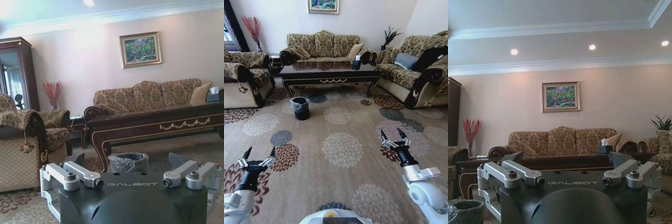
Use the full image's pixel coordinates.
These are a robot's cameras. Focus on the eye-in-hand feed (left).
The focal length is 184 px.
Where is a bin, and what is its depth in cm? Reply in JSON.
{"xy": [128, 162], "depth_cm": 106.5}
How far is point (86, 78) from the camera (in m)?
3.647
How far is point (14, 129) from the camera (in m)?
1.284
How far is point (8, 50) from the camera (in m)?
3.196
